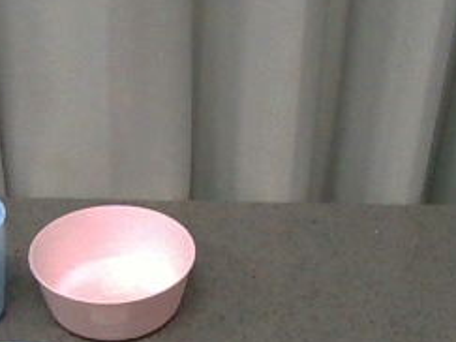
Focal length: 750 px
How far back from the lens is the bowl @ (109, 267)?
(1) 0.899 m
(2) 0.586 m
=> 2
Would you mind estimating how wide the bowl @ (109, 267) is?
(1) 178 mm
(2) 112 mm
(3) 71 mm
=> 2
